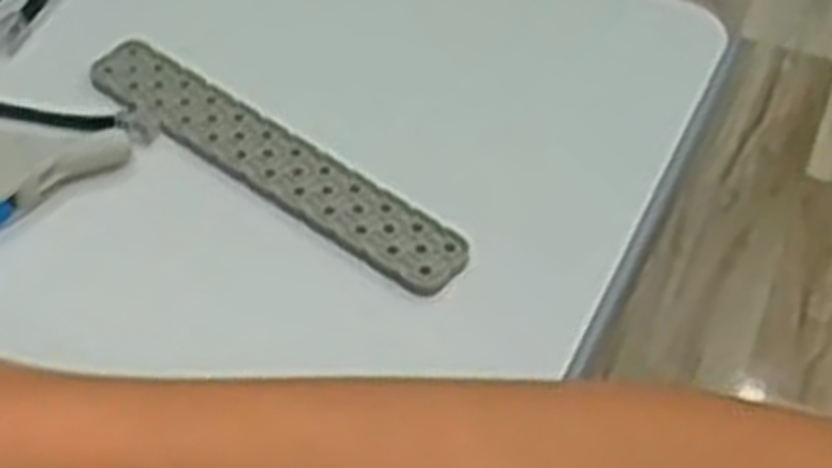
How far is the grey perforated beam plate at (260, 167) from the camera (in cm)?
48.9
